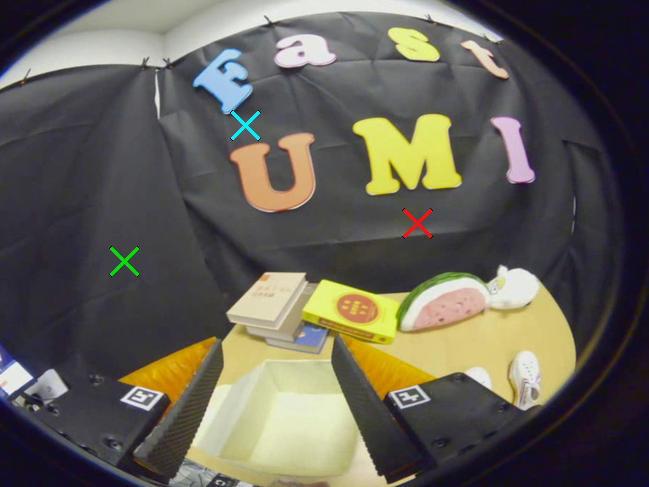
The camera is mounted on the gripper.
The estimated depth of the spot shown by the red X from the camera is 795 mm.
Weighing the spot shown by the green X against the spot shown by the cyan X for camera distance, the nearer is the spot shown by the green X.
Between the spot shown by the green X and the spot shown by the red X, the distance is 1084 mm.
